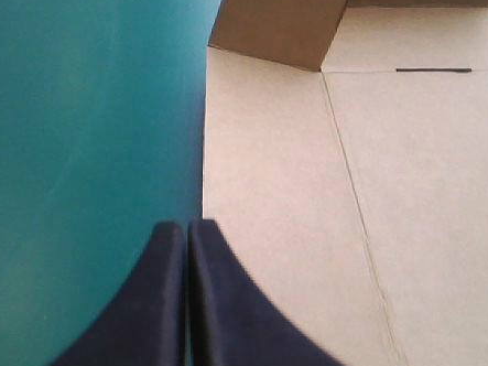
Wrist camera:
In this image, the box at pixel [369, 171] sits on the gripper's right.
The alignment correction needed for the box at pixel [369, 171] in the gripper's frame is 12.5 centimeters to the right and 8.9 centimeters down.
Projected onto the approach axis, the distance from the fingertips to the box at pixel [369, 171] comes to 22.1 centimeters.
